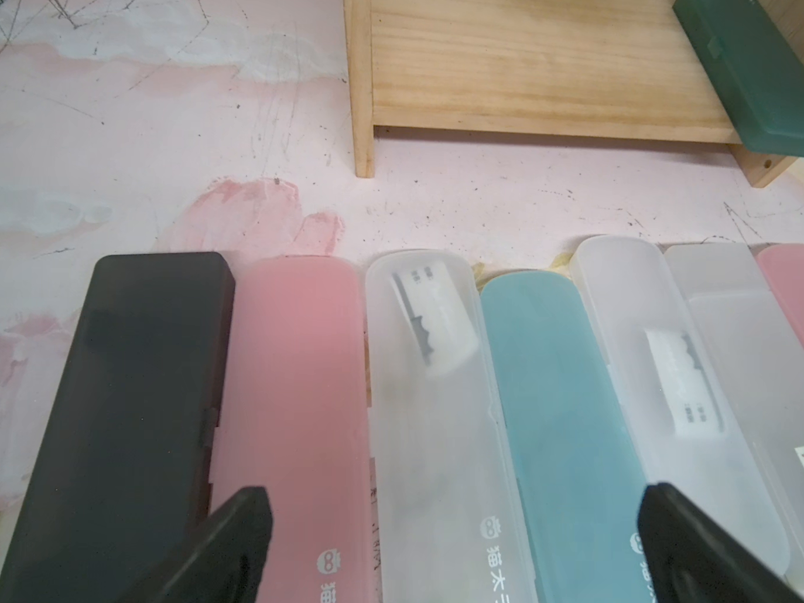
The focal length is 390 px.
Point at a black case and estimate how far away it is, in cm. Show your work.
Location: (117, 497)
Opposite edges: (45, 432), (206, 482)
Size in the image = sqrt((206 - 45)^2 + (482 - 432)^2) = 169 px
Actual size: about 8.2 cm
Distance = focal length * actual size / size in the image = 390 * 8.2 / 169 = 18.9 cm
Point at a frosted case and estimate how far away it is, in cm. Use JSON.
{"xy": [457, 565], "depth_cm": 19.3}
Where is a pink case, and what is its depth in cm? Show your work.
Location: (293, 431)
Opposite edges: (213, 455), (369, 449)
Size in the image = sqrt((369 - 213)^2 + (455 - 449)^2) = 156 px
Actual size: about 7.8 cm
Distance = focal length * actual size / size in the image = 390 * 7.8 / 156 = 19.5 cm
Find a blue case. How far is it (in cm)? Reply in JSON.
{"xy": [577, 467], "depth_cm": 22.8}
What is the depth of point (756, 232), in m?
0.37
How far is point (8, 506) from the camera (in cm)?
19.5
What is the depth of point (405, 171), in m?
0.33
